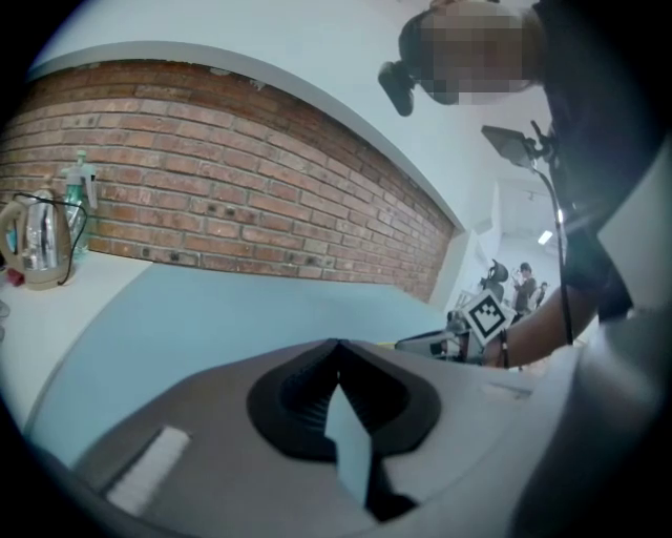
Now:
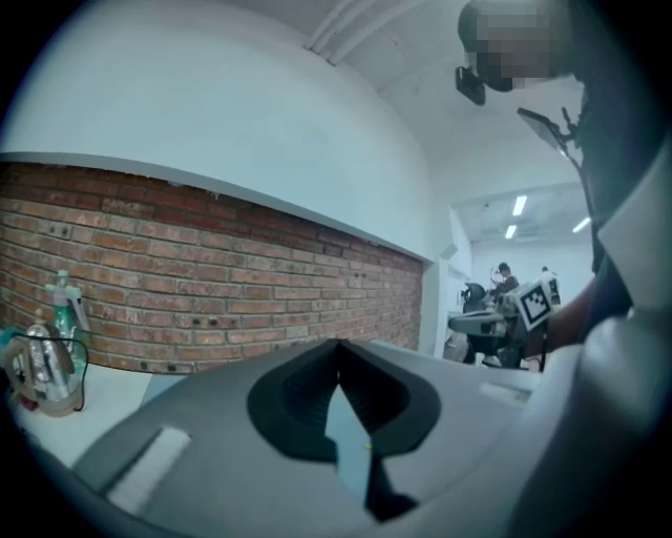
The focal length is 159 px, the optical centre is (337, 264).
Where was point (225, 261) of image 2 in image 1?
[256, 150]
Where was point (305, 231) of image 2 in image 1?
[345, 143]
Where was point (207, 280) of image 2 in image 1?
[233, 166]
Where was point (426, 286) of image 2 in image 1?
[450, 254]
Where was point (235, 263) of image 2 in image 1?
[266, 154]
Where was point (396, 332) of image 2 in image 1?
[410, 287]
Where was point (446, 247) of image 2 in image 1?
[483, 219]
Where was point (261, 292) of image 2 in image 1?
[288, 192]
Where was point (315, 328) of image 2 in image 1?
[335, 249]
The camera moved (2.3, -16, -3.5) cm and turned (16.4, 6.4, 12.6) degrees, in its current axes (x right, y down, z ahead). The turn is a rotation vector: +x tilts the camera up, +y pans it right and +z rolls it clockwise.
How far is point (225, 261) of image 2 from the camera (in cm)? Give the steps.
Same point in image 1: (256, 150)
Lens distortion: too large to triangulate
Depth by eye ≈ 49.5 cm
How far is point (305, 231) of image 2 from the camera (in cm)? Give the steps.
Same point in image 1: (345, 143)
Lens distortion: too large to triangulate
Depth by eye ≈ 71.7 cm
